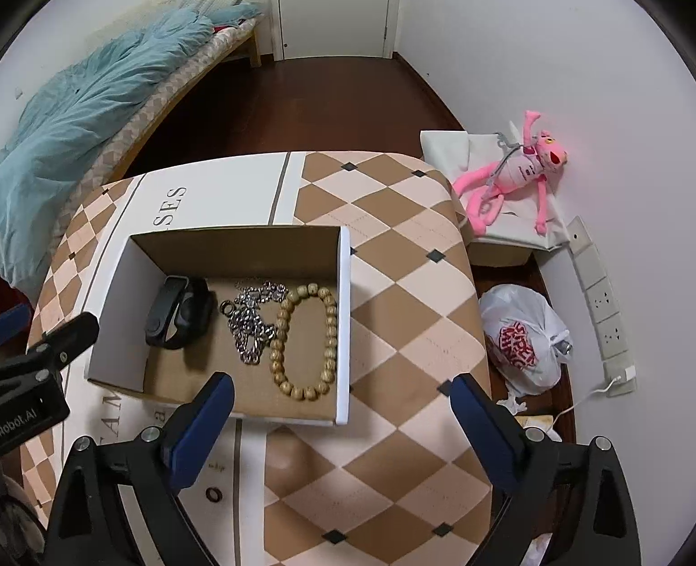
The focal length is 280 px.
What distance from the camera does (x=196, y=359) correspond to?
196 millimetres

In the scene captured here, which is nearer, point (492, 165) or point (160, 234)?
point (160, 234)

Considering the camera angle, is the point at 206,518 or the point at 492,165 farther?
the point at 492,165

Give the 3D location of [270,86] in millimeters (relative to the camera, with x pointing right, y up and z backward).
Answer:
(-458, 1206, -1339)

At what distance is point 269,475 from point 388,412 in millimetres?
100

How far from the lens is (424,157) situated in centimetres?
75.2

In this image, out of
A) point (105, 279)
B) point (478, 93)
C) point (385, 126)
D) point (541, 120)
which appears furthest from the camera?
point (385, 126)

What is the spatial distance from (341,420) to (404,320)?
4.59 inches

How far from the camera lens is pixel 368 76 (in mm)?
1440

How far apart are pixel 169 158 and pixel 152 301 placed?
1189mm

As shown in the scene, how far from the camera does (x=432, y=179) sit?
0.993 ft

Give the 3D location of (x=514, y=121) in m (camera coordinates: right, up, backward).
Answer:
(0.543, 0.534, -0.674)

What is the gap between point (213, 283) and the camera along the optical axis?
0.743 feet

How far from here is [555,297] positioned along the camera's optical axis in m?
0.620

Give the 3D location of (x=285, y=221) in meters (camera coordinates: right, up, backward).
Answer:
(-0.061, 0.061, -0.265)

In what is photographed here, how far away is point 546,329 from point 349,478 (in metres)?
0.574

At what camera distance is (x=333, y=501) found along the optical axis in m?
0.153

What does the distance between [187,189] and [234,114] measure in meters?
1.233

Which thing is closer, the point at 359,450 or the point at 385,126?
the point at 359,450

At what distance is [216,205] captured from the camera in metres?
0.274

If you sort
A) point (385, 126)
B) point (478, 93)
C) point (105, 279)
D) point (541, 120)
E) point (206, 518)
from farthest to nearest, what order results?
point (385, 126), point (478, 93), point (541, 120), point (105, 279), point (206, 518)

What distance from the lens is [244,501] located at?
147 millimetres

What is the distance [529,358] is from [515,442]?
538 millimetres
